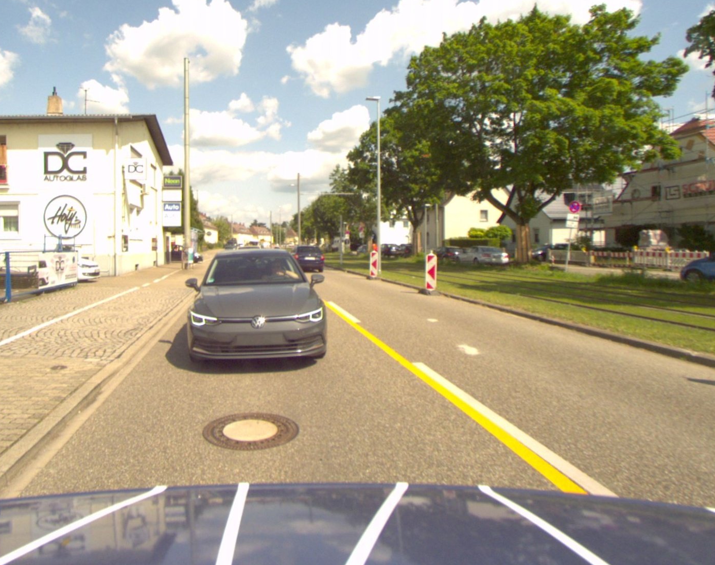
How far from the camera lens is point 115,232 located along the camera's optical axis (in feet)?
63.3

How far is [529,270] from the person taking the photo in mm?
25588

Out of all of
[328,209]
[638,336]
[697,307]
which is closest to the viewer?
[638,336]

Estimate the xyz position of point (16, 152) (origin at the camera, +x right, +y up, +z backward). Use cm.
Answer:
(-1539, 582, -1789)

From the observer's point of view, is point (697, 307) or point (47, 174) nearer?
point (697, 307)

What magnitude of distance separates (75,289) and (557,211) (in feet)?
152

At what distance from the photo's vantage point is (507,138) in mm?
34395

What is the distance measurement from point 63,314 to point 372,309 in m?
7.18

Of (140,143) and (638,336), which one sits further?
(140,143)

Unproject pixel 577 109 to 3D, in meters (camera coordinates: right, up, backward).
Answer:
(9.54, 7.98, -24.08)

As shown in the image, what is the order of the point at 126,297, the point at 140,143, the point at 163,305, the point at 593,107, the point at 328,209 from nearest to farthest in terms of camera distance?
1. the point at 163,305
2. the point at 126,297
3. the point at 140,143
4. the point at 593,107
5. the point at 328,209

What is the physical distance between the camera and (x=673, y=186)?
3671 centimetres

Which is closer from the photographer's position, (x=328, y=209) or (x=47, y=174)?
(x=47, y=174)

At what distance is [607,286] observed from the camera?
1978cm

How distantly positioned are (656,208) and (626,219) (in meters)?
2.76

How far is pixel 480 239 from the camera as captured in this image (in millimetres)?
51371

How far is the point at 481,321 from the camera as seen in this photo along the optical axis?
10591 mm

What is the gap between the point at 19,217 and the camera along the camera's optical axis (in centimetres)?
1827

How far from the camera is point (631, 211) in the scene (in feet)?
136

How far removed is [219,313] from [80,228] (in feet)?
57.2

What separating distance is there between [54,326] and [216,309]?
4851 millimetres

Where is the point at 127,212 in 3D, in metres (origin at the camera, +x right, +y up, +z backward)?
(-10.95, 3.26, -20.24)

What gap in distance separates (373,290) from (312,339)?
35.3 ft
